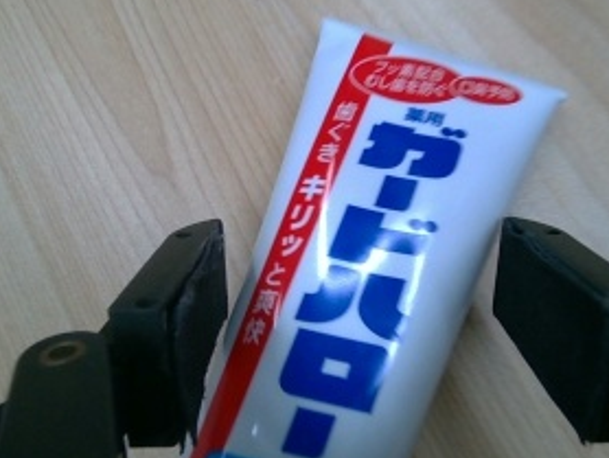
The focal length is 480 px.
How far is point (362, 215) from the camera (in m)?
0.089
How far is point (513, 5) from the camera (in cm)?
12.9
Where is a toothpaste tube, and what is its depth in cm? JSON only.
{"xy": [419, 123], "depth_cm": 9.3}
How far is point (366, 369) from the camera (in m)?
0.084
